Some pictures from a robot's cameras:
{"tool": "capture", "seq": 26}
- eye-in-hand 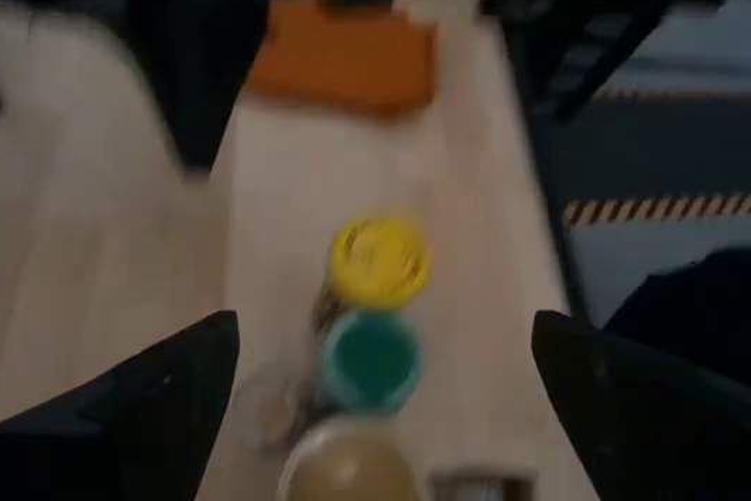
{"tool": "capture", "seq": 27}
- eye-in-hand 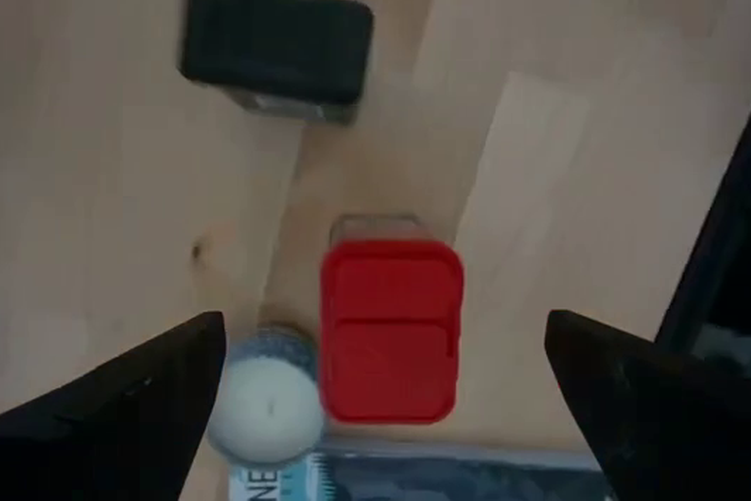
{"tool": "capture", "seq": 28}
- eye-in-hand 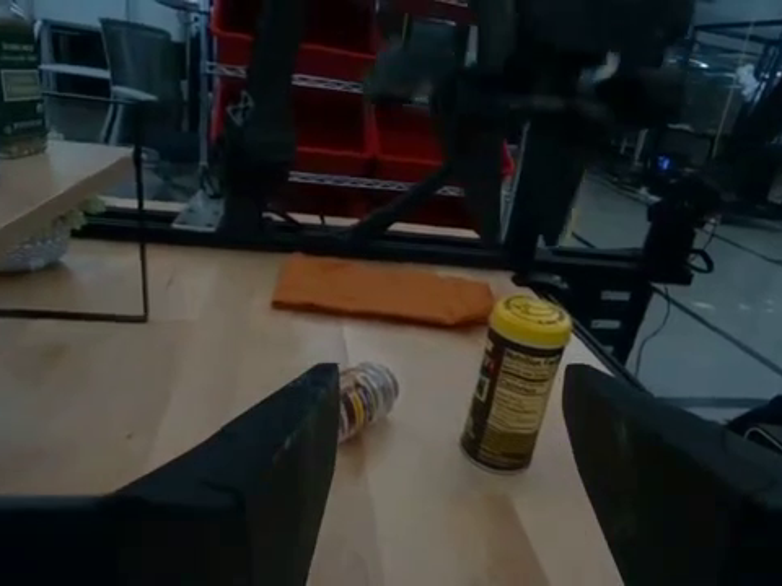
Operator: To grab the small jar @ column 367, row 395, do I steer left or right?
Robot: Left
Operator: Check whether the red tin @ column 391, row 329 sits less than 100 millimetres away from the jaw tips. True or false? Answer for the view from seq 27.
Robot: True
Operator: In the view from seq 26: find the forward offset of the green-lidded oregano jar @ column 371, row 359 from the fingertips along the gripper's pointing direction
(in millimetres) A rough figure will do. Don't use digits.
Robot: Sixty-one millimetres
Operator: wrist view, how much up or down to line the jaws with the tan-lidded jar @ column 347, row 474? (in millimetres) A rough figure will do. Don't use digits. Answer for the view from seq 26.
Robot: Seventy-five millimetres down
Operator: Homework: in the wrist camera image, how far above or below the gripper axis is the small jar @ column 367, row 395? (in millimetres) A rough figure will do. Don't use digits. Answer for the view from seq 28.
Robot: One hundred twenty-four millimetres down
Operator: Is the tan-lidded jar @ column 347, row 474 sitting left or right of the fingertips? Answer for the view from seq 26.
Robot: Left
